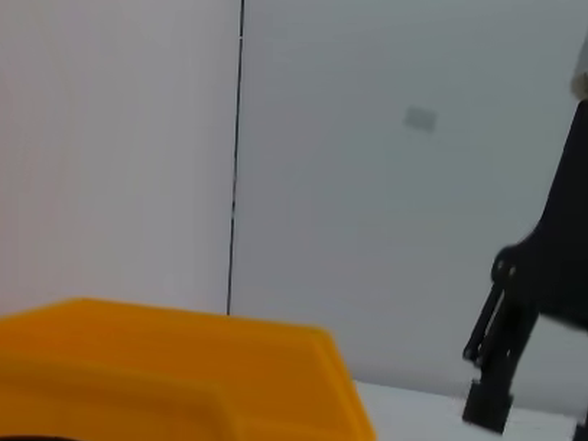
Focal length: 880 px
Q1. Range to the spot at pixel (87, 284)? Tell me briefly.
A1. 70.7 cm or so.

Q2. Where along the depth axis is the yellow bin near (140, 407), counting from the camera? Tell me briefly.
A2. Roughly 42.3 cm from the viewpoint.

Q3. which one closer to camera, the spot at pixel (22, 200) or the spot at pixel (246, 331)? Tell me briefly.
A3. The spot at pixel (246, 331) is nearer.

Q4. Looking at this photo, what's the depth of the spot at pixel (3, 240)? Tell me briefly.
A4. The spot at pixel (3, 240) sits about 61.8 cm away.

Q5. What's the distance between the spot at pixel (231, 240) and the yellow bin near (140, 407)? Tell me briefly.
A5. They're about 50.3 cm apart.

